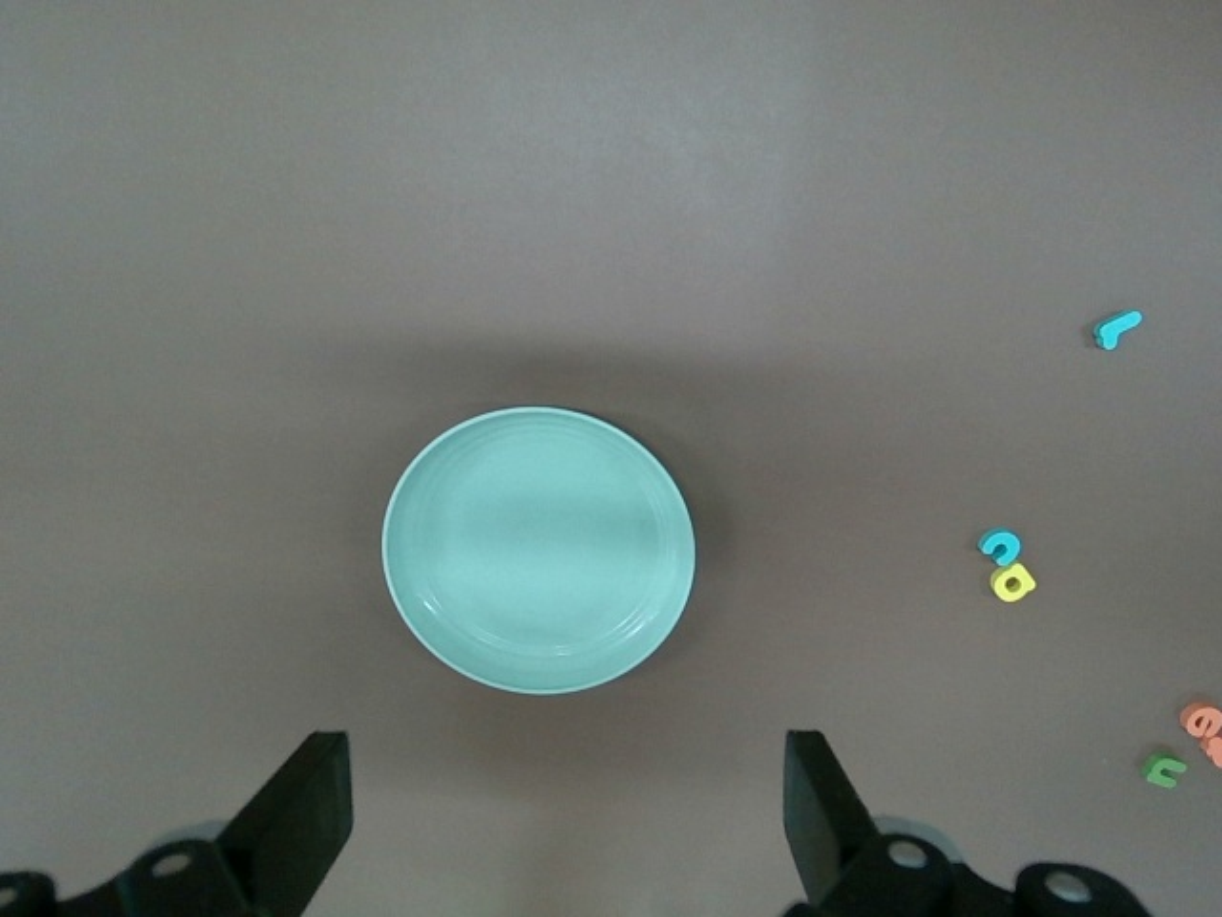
What would you say the width of the green plate at [541, 543] is? (Unit: inches) Tell me briefly.
Answer: About 7.7 inches across.
Where along the depth axis is the green plate at [541, 543], counting from the camera? (Unit: inches) Tell me briefly.
Answer: It's roughly 19.2 inches from the lens.
